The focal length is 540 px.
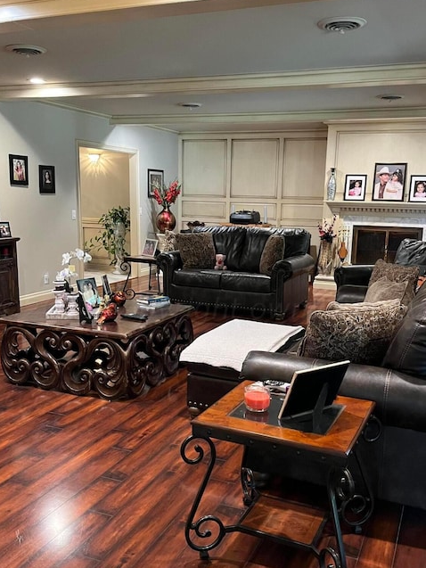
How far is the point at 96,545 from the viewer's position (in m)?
2.21

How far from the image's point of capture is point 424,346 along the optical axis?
7.34ft

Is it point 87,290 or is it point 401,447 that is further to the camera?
point 87,290

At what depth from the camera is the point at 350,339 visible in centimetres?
252

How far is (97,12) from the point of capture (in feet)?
10.7

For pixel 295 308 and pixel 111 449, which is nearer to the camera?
pixel 111 449

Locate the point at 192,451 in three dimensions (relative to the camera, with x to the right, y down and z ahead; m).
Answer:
(-0.11, 0.93, 2.97)

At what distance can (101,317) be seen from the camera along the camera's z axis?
4038 mm

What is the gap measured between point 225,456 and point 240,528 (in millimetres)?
844

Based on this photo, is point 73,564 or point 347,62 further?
point 347,62

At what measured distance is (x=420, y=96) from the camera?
652cm

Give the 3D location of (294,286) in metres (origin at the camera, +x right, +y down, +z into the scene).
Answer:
(1.00, 0.04, 6.64)

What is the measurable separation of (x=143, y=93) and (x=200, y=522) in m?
4.88

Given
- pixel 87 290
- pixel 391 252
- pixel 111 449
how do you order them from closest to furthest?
pixel 111 449 < pixel 87 290 < pixel 391 252

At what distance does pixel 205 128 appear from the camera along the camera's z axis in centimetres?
1000

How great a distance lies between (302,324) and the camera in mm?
6137

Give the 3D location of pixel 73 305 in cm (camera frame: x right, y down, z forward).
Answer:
(-108, 17, 426)

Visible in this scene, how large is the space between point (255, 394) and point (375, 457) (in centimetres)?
69

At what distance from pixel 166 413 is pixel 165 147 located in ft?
24.2

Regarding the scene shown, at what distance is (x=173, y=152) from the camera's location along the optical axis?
1041 centimetres

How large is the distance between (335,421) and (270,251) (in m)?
4.66

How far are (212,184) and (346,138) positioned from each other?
294cm

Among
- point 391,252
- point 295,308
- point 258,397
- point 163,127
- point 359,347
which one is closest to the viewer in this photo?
point 258,397
